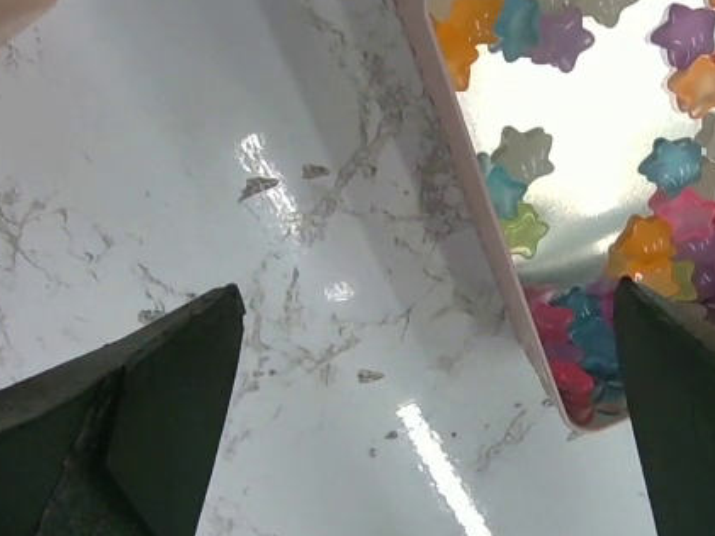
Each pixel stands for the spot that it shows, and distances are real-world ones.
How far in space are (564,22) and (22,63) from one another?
16.5 centimetres

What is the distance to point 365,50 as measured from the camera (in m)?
0.211

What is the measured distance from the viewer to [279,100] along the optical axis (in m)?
0.217

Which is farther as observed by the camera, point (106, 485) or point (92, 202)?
point (92, 202)

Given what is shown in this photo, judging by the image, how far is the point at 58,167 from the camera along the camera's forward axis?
8.71 inches

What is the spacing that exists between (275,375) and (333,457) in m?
0.050

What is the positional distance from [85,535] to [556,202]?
0.194 metres

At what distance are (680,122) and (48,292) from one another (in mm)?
231

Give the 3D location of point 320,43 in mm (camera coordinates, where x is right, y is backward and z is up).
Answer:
(-12, -209, 71)

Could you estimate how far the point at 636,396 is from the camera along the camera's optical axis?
0.128 meters

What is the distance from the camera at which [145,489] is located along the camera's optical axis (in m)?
0.105

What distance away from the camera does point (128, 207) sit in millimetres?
230

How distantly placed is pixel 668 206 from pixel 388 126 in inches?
4.36

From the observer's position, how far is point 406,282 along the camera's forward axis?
0.835ft

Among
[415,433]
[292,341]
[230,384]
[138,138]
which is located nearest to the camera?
[230,384]

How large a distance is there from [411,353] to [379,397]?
24 millimetres

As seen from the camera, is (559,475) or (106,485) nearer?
(106,485)

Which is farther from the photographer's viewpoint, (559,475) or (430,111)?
(559,475)

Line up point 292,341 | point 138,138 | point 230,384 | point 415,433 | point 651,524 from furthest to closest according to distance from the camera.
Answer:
point 651,524 > point 415,433 > point 292,341 > point 138,138 > point 230,384

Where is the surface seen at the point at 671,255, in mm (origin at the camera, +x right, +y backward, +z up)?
(121, -246, 5)

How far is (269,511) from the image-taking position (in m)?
0.303

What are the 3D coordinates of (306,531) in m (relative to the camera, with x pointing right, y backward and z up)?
(-0.022, -0.313, -0.118)

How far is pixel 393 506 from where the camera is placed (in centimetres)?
31.1
